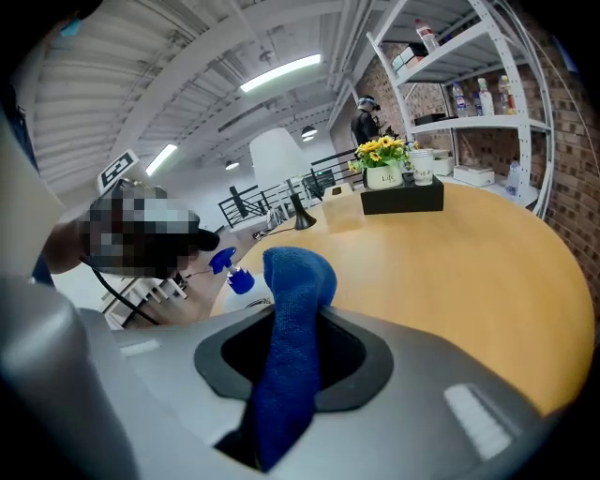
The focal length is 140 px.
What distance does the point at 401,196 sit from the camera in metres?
0.36

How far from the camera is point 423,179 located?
0.31 meters

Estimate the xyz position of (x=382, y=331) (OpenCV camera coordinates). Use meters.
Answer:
(0.043, 0.049, 0.057)

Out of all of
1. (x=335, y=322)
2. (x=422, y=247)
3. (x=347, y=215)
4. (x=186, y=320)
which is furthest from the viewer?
(x=186, y=320)

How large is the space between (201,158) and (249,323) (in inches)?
219.41

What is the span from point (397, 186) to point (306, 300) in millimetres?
480

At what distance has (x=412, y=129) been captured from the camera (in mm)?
778

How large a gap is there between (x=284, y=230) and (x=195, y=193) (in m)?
4.65

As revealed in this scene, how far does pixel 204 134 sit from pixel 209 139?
39.0cm

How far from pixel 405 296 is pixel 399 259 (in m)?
0.09

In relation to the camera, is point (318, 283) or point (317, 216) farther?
point (317, 216)

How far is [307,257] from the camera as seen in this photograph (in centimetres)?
10.2

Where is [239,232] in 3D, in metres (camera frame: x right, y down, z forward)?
(-1.531, -0.069, 3.576)

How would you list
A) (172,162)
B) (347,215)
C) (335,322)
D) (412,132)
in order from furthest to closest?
(172,162)
(412,132)
(347,215)
(335,322)

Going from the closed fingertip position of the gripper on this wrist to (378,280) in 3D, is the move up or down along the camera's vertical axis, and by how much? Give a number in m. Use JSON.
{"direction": "down", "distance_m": 0.030}

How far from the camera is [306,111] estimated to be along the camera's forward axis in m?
3.33

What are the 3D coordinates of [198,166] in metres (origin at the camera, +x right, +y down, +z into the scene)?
(-3.260, -2.272, 3.823)

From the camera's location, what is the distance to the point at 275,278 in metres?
0.10

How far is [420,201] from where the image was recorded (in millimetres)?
328

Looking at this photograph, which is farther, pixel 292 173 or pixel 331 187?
pixel 331 187

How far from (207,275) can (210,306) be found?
2.899ft

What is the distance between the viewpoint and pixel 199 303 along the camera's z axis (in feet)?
5.25

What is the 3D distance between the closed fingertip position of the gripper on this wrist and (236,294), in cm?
29.2

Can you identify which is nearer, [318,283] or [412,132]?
[318,283]

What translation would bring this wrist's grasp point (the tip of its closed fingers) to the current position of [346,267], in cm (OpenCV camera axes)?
(11.3, 1.7, 18.8)

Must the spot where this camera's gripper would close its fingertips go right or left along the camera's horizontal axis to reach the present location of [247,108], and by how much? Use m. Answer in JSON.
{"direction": "left", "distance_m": 1.093}

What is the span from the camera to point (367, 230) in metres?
0.38
